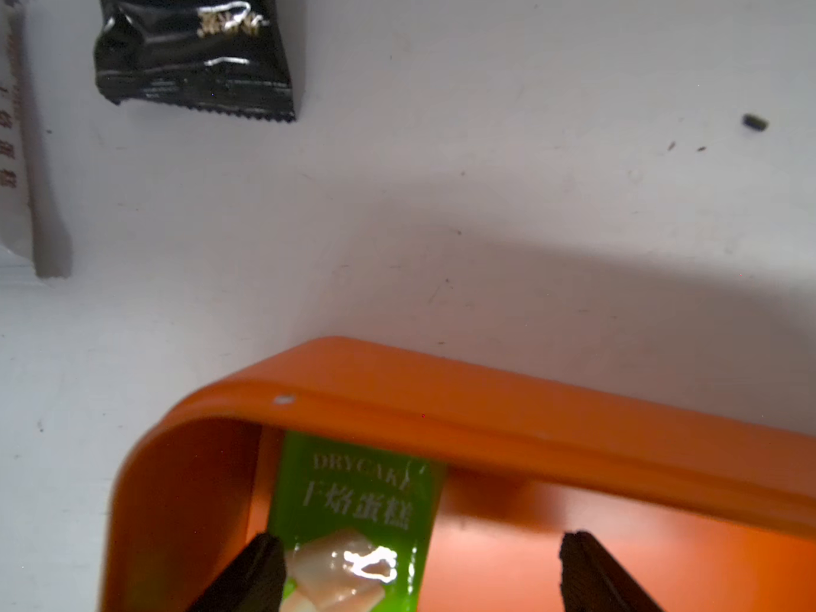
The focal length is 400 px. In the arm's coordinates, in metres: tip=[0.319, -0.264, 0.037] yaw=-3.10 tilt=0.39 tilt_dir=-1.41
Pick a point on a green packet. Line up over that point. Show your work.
Green packet: pixel (353, 511)
Where the gripper would land: (425, 533)
Error right in the image ~ -0.019 m
Error up in the image ~ 0.006 m
Image right, in the arm's axes = (cos(yaw), sin(yaw)) = (cos(-3.10), sin(-3.10)) = (-0.999, -0.042)
Image up, in the arm's axes = (-sin(yaw), cos(yaw)) = (0.042, -0.999)
Move = error right * image right + error up * image up = -0.019 * (-0.999, -0.042) + 0.006 * (0.042, -0.999) = (0.019, -0.005) m
Goal = tip + move = (0.319, -0.264) + (0.019, -0.005) = (0.338, -0.269) m
Length of the move = sqrt(0.019**2 + (-0.005)**2) = 0.01965 m
Lined up before the move (within 0.02 m)? 0.01965 < 0.02, so yes
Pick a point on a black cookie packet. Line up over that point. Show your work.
Black cookie packet: pixel (187, 45)
Where the gripper would land: (425, 533)
Error right in the image ~ -0.063 m
Error up in the image ~ 0.119 m
Image right, in the arm's axes = (cos(yaw), sin(yaw)) = (cos(-3.10), sin(-3.10)) = (-0.999, -0.042)
Image up, in the arm's axes = (-sin(yaw), cos(yaw)) = (0.042, -0.999)
Move = error right * image right + error up * image up = -0.063 * (-0.999, -0.042) + 0.119 * (0.042, -0.999) = (0.068, -0.116) m
Goal = tip + move = (0.319, -0.264) + (0.068, -0.116) = (0.387, -0.380) m
Length of the move = sqrt(0.068**2 + (-0.116)**2) = 0.134 m
Lined up before the move (within 0.02 m)? 0.134 >= 0.02, so no
